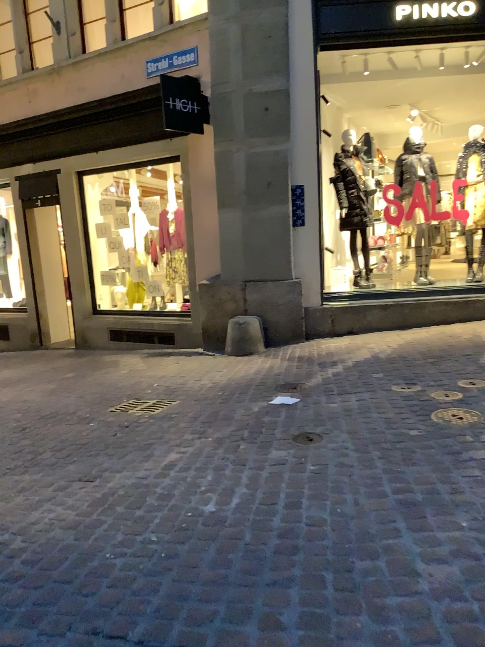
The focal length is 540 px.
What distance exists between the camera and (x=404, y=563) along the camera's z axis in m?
1.86

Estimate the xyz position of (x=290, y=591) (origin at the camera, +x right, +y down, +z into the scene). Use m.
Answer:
(0.16, 0.91, 1.77)

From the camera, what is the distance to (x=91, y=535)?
2.26m

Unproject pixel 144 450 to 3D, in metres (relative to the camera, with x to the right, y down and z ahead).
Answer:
(-0.59, 0.81, 3.27)

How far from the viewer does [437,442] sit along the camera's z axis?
114 inches

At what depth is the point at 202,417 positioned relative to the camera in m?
3.81

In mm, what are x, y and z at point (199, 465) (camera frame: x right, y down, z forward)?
(-230, 816, 2947)

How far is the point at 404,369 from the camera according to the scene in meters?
4.43

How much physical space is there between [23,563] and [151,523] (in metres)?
0.52

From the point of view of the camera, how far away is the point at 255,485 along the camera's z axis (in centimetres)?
262

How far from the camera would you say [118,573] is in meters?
1.96

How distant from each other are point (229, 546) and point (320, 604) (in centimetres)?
48

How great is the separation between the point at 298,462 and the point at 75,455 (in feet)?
4.56

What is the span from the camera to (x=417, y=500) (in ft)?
7.52

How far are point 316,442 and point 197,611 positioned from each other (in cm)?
152

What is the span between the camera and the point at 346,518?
221cm
